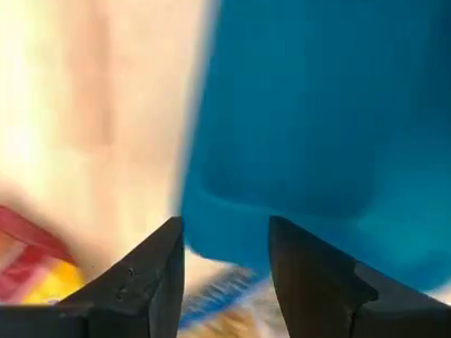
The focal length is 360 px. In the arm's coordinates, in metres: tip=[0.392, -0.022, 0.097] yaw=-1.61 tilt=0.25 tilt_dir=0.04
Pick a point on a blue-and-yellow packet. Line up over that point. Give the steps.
Blue-and-yellow packet: pixel (216, 300)
Spot straight below the gripper: (218, 180)
Gap right in the picture ≈ -0.001 m
Gap up in the picture ≈ -0.075 m
Picture right, in the arm's axes = (cos(yaw), sin(yaw)) = (cos(-1.61), sin(-1.61)) = (-0.039, -0.999)
Picture up, in the arm's axes = (-sin(yaw), cos(yaw)) = (0.999, -0.039)
Move = gap right × picture right + gap up × picture up = -0.001 × (-0.039, -0.999) + (-0.075) × (0.999, -0.039) = (-0.075, 0.004) m
Goal = tip + move = (0.392, -0.022) + (-0.075, 0.004) = (0.317, -0.018) m
Length of the move = √((-0.075)² + 0.004²) = 0.075 m
Lined up to begin with (within 0.02 m)? 0.075 ≥ 0.02, so no
